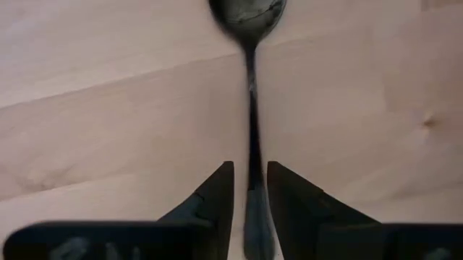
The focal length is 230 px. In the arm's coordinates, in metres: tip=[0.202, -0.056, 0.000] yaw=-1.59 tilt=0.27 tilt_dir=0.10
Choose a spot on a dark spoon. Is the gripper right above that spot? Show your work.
Dark spoon: pixel (250, 86)
Where the gripper would land: (251, 158)
Gap right in the picture: about -0.001 m
Gap up in the picture: about 0.042 m
Picture right, in the arm's axes = (cos(yaw), sin(yaw)) = (cos(-1.59), sin(-1.59)) = (-0.019, -1.000)
Picture up, in the arm's axes = (-sin(yaw), cos(yaw)) = (1.000, -0.019)
Move = gap right * picture right + gap up * picture up = -0.001 * (-0.019, -1.000) + 0.042 * (1.000, -0.019) = (0.042, 0.000) m
Goal = tip + move = (0.202, -0.056) + (0.042, 0.000) = (0.244, -0.056) m
Distance to move = sqrt(0.042^2 + 0.000^2) = 0.042 m
Lined up (within 0.02 m)? 0.042 >= 0.02, so no
